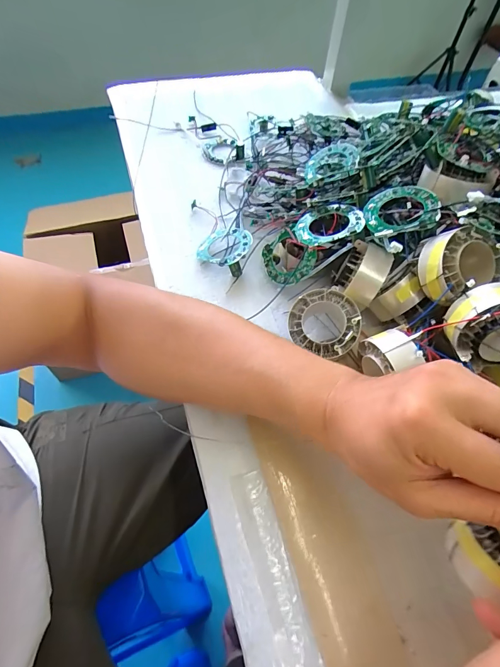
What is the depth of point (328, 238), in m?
0.352
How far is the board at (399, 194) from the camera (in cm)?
33.7
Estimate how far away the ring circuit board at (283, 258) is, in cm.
39.5
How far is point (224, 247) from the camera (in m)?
0.410
